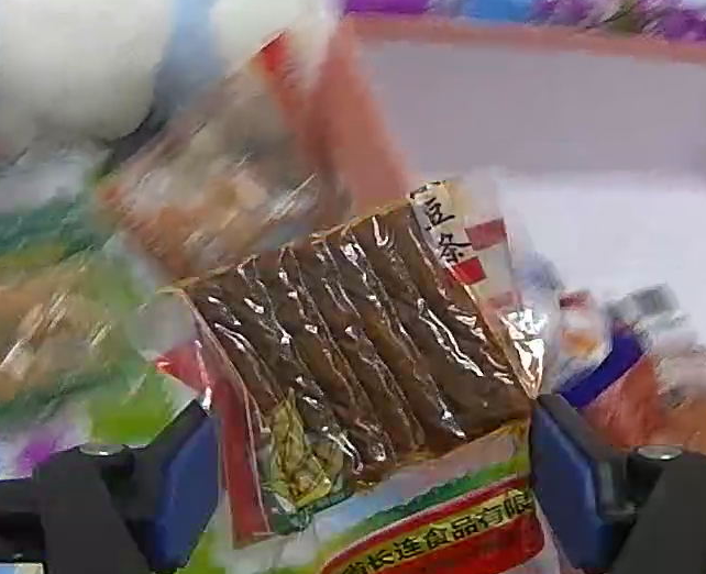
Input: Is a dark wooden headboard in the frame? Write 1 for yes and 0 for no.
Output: 0
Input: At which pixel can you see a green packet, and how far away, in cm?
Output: (33,289), 41.2 cm
